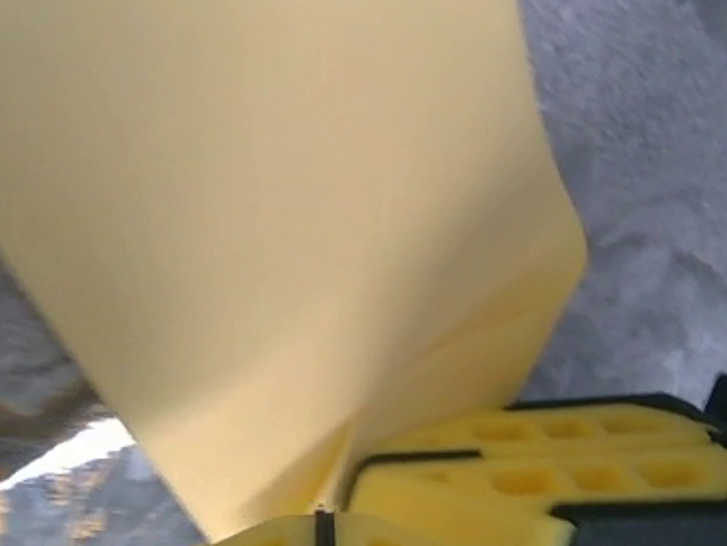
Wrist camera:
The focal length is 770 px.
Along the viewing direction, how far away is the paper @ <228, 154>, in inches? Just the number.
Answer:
4.1
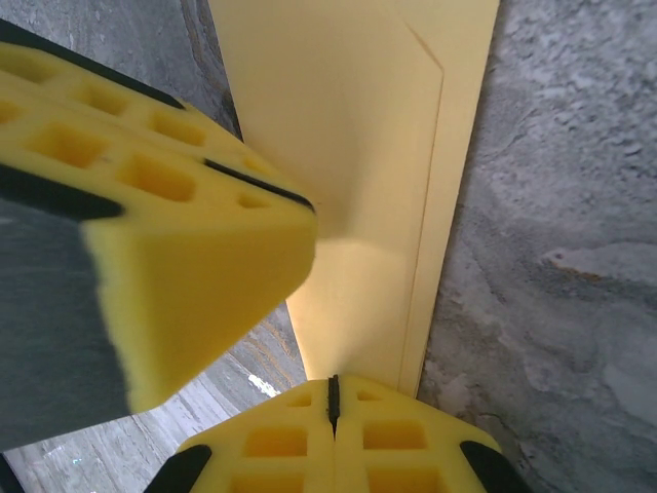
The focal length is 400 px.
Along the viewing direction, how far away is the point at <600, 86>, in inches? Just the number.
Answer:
2.2
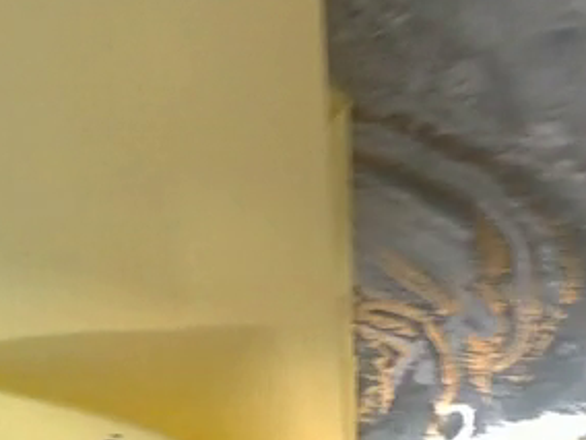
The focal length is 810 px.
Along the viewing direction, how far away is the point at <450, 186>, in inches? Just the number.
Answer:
4.8
